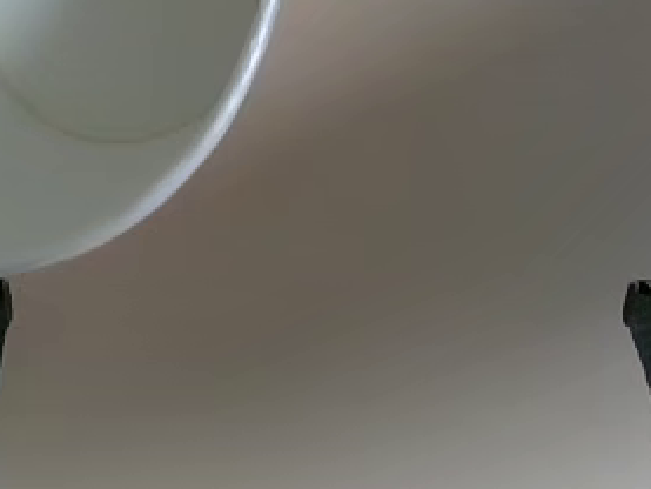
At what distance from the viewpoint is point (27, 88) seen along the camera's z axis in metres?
0.152

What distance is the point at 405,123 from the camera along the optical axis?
16.2 centimetres

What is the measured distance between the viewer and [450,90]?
16.1 cm

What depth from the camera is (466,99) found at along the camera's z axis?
0.161 m

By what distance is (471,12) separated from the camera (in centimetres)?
15.9

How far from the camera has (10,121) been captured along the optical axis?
0.468 feet

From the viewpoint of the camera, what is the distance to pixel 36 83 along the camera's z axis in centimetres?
15.2

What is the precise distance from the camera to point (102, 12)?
0.496 feet

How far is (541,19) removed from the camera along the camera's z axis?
159 mm
